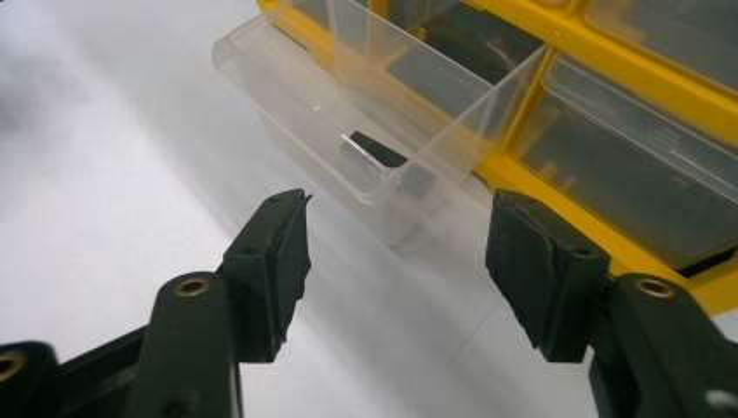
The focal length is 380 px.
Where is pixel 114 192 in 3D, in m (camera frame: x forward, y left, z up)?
(0.259, 0.175, 0.011)

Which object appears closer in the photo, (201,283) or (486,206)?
(201,283)

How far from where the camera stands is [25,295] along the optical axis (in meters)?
0.22

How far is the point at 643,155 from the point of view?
176 millimetres

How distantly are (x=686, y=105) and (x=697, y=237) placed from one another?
2.97 inches

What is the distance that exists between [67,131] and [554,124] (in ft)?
1.11

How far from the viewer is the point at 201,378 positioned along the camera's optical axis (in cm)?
5.1

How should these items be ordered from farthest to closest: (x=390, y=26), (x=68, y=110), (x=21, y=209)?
1. (x=68, y=110)
2. (x=21, y=209)
3. (x=390, y=26)

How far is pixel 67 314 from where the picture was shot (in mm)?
217

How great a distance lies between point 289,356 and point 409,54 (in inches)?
6.86

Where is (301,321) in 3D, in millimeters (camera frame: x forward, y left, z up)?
(216, 38, -64)

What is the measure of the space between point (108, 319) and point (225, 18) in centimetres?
28.1

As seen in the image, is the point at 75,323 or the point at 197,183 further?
the point at 197,183

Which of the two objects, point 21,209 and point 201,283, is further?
point 21,209

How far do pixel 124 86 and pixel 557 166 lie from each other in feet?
1.09

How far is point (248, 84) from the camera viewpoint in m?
0.17

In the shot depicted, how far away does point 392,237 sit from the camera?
215mm

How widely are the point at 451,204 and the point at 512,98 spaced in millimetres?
87

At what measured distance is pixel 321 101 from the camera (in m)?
0.30

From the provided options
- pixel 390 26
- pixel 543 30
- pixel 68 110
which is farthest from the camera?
pixel 68 110

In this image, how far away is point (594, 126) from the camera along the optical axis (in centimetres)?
18.7

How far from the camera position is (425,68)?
0.20 meters

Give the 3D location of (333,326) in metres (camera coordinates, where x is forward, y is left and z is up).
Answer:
(0.215, 0.020, -0.067)
